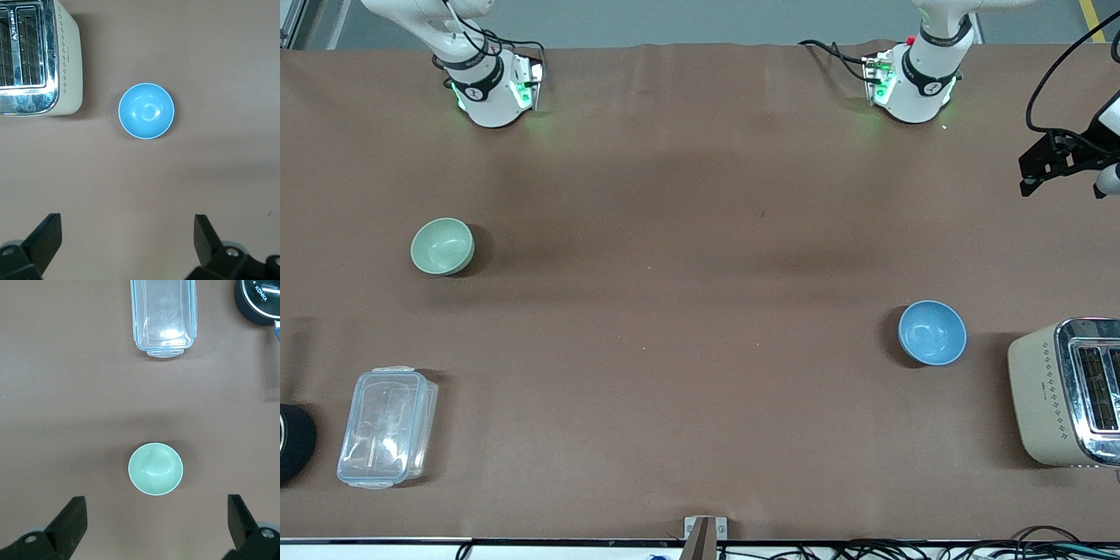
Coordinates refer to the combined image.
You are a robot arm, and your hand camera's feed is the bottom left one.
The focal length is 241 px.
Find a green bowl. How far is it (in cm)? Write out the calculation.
Location: (156, 469)
Opposite edges: (128, 469), (183, 469)
Apparent span = 183 - 128 = 55 px
Physical span ~ 13.5 cm
Depth = focal length * physical span / apparent span = 241 * 13.5 / 55 = 59.2 cm
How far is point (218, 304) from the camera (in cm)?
57.7
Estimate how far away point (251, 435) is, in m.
0.616
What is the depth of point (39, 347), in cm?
60.4
